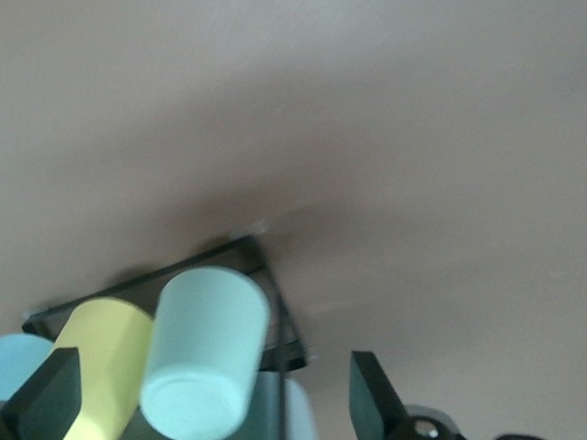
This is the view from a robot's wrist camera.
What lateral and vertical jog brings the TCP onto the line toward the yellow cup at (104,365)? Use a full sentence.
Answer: Lining up the fingers on the yellow cup at (104,365) means moving them 76 mm to the left and 58 mm down.
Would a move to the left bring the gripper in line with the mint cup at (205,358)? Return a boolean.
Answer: true
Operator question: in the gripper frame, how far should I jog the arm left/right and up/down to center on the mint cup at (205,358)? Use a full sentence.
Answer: Aligning the claw with the mint cup at (205,358) in the gripper's frame takes 12 mm to the left and 38 mm down.
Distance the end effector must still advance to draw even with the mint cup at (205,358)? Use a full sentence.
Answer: Ignoring sideways offset, the mint cup at (205,358) is ahead of the fingertips along the gripper's pointing direction by 77 mm.
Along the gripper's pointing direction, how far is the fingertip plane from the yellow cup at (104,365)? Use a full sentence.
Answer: To be level with the yellow cup at (104,365), the gripper must still advance 109 mm.
